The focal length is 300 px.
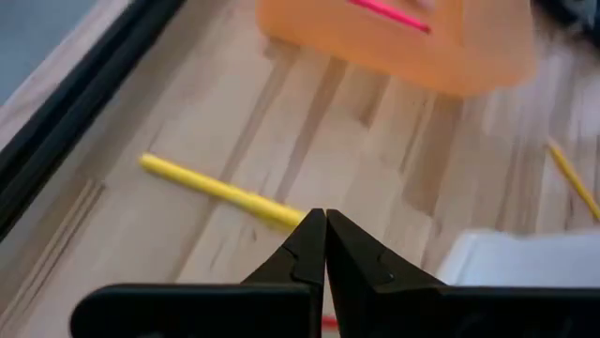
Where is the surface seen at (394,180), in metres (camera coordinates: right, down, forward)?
(0.082, 0.008, 0.272)

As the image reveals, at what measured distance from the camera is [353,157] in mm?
262

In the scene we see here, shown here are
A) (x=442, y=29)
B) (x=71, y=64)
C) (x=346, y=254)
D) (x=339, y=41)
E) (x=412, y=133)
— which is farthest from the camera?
(x=442, y=29)

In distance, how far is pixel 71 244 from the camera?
0.589 ft

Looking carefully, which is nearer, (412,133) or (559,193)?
(412,133)

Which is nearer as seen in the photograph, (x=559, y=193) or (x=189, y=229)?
(x=189, y=229)

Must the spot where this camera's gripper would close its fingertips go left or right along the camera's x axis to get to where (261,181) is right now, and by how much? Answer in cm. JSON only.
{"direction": "left", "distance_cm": 4.1}

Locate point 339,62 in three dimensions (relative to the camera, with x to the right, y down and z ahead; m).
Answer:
(0.034, -0.100, 0.277)

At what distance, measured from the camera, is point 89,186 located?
18.9 cm

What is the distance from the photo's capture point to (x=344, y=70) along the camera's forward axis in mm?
277

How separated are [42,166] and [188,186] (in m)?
0.081

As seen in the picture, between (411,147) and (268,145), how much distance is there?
138 millimetres

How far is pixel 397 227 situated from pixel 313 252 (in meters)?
0.209

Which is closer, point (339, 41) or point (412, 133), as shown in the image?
point (339, 41)

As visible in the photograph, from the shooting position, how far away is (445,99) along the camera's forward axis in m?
0.317

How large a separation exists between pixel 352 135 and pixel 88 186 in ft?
0.652

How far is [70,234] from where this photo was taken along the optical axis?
18.0 centimetres

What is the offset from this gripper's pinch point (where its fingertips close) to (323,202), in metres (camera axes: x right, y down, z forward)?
(0.007, 0.005, 0.134)

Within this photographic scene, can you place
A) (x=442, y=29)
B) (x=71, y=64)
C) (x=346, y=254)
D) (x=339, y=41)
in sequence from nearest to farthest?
(x=346, y=254)
(x=71, y=64)
(x=339, y=41)
(x=442, y=29)

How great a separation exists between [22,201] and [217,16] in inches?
7.21

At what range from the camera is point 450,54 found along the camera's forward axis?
26.3 centimetres

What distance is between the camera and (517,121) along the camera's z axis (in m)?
0.352

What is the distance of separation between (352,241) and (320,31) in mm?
221

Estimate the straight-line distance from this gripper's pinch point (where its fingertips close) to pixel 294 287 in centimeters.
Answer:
7.5

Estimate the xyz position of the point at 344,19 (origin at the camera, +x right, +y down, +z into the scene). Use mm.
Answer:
(34, -123, 245)

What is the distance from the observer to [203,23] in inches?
9.37

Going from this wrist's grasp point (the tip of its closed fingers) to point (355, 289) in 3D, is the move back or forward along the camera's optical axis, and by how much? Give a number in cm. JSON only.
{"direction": "back", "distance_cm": 4.0}
